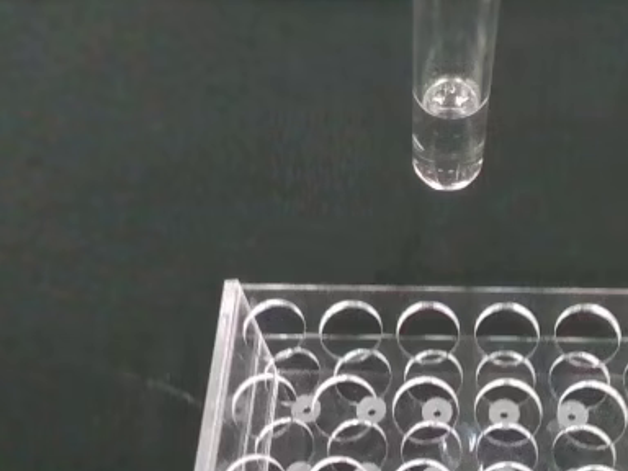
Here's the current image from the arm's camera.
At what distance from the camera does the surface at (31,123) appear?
0.464 m or so.
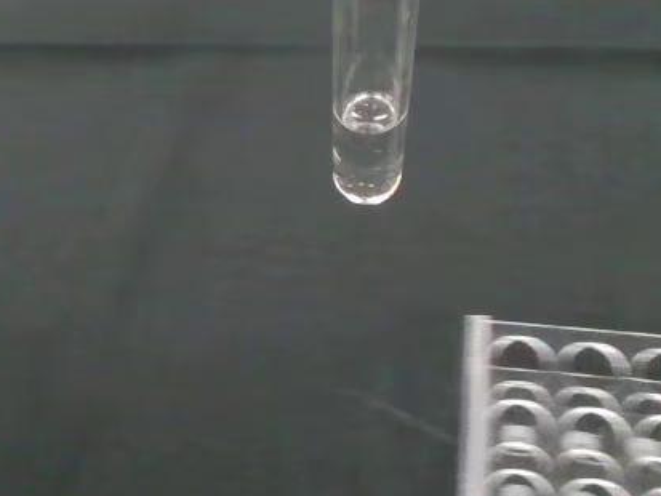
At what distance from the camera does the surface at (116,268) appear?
0.477 m or so.
